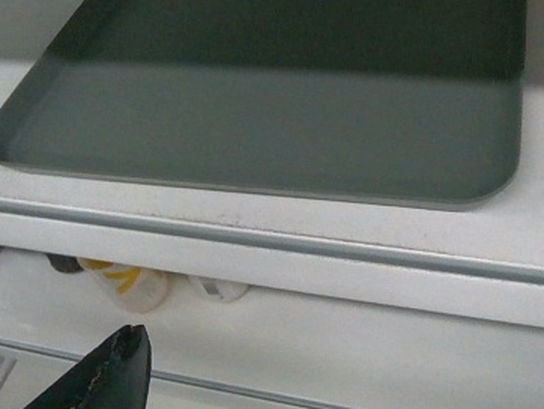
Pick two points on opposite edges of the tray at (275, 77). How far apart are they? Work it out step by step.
Physical size ≈ 35.1 cm
Edges: (24, 77), (520, 77)
Size in pixels = 520 - 24 = 496 px
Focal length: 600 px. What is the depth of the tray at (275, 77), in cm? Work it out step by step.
Depth = focal length · physical size / size in pixels = 600 · 35.1 / 496 = 42.5 cm
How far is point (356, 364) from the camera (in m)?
0.584
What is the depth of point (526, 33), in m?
0.418
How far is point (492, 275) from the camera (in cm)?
30.6
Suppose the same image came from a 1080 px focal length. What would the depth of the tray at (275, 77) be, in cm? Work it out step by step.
Depth = focal length · physical size / size in pixels = 1080 · 35.1 / 496 = 76.4 cm
